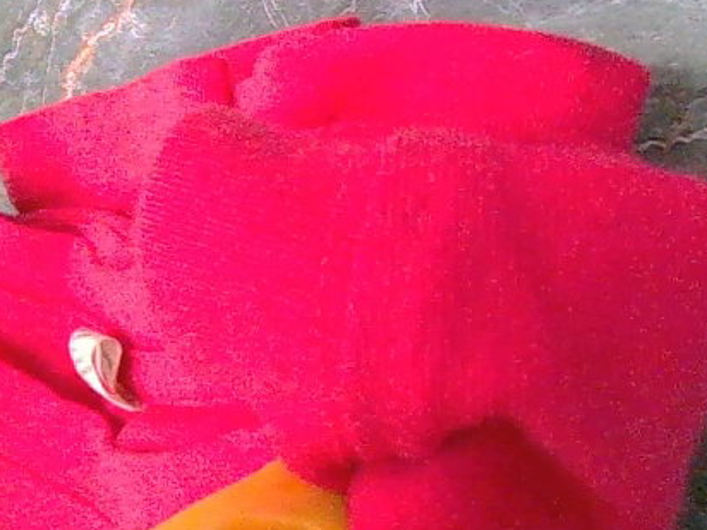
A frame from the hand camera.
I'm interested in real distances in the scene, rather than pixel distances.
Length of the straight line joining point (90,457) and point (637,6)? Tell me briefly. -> The distance is about 13.8 cm.
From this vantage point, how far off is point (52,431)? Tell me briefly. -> Somewhere near 15.8 cm.
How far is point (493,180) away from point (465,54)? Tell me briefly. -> That's roughly 3.5 cm.
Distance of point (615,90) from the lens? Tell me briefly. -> 8.2 cm, roughly.
